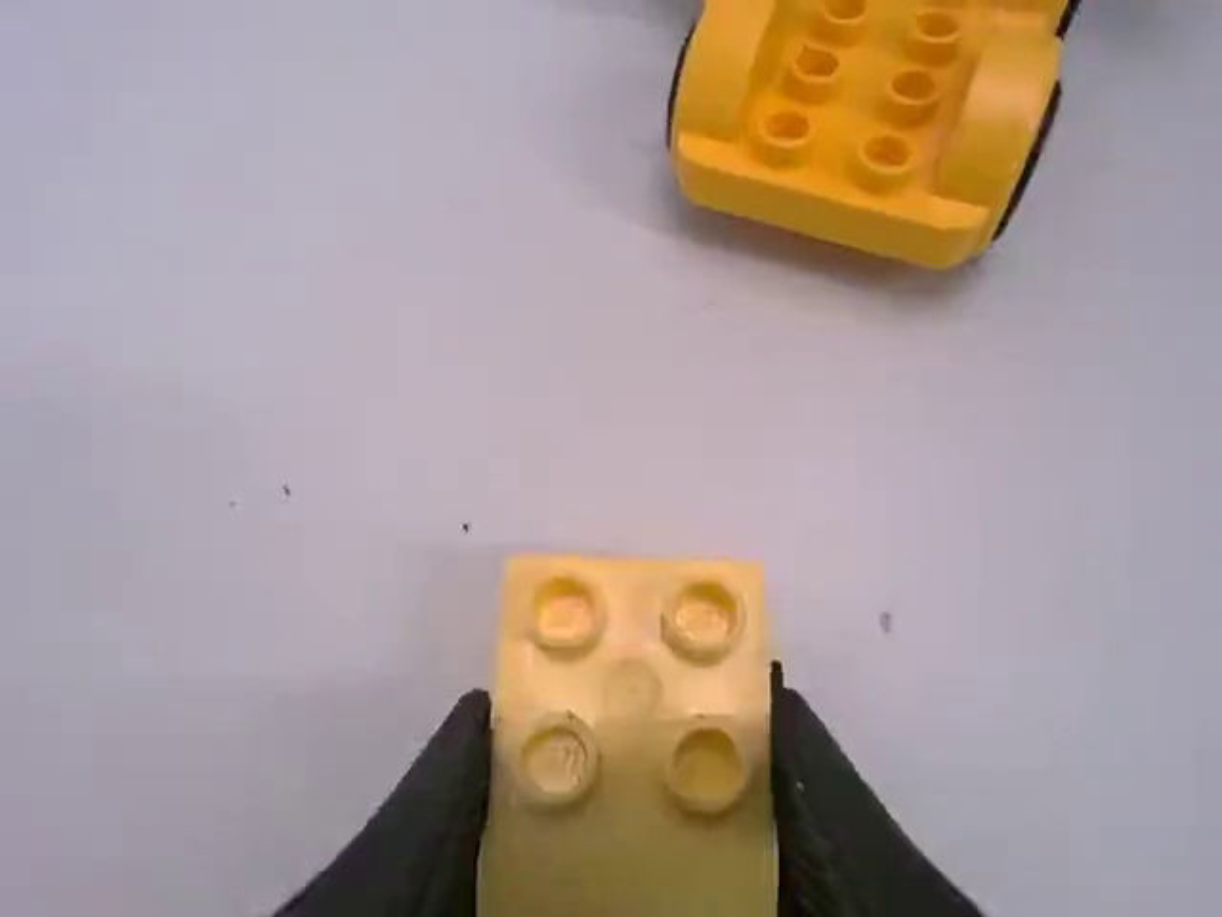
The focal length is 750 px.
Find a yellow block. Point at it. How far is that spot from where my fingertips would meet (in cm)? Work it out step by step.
Where the fingertips would meet: pixel (631, 736), depth: about 9.5 cm
Yellow block: pixel (631, 807), depth: about 8.1 cm
Forward = object depth - fingertip depth = 8.1 - 9.5 = -1.4 cm
Right of the fingertips: about 0.0 cm
Down from the fingertips: about 0.3 cm
Straight-line distance = sqrt(forward^2 + right^2 + down^2) = sqrt((-1.4)^2 + 0.0^2 + 0.3^2) = 1.4 cm
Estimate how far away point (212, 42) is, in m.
0.175
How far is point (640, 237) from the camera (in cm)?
14.2
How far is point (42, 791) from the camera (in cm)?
10.6
